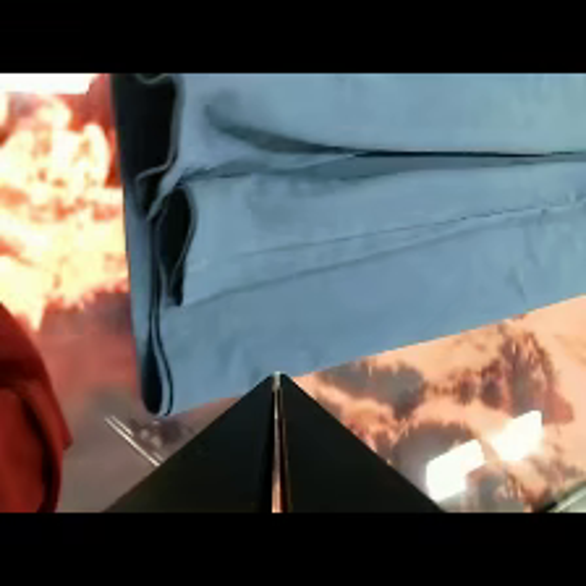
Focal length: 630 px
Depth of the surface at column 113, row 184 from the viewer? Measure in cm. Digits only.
30
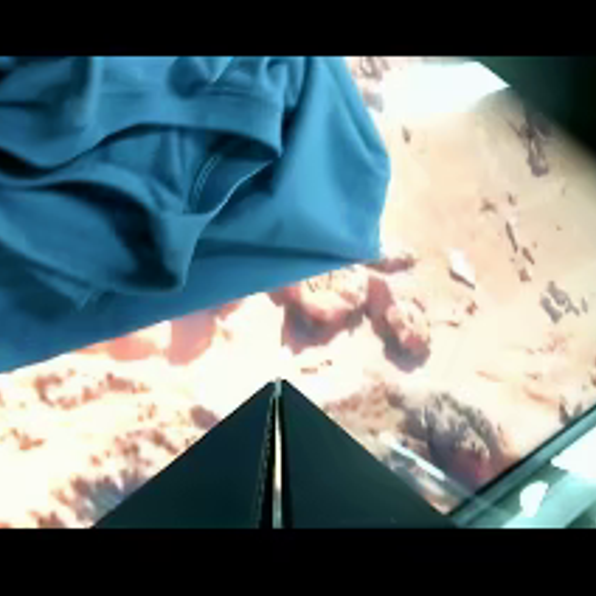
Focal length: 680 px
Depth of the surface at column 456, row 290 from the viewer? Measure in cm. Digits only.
57
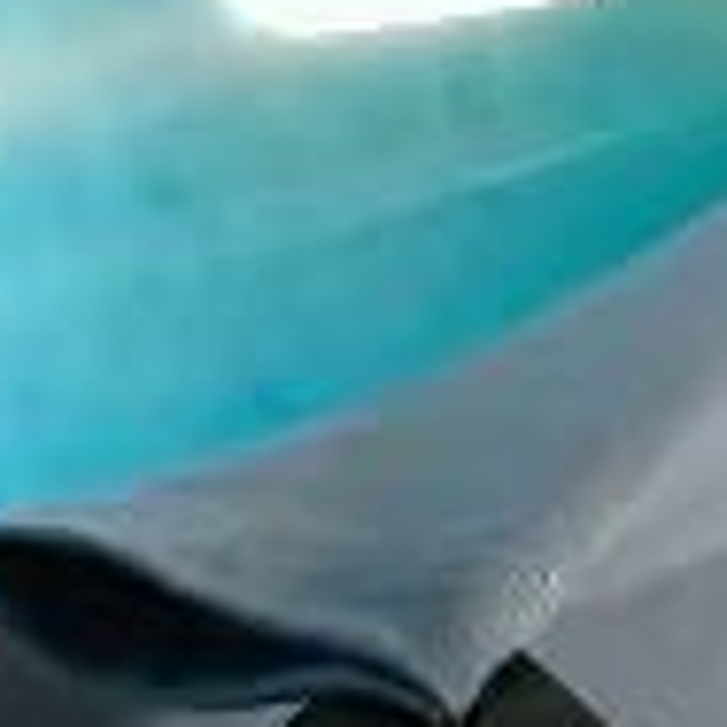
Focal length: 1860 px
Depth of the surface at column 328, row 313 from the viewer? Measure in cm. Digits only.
27
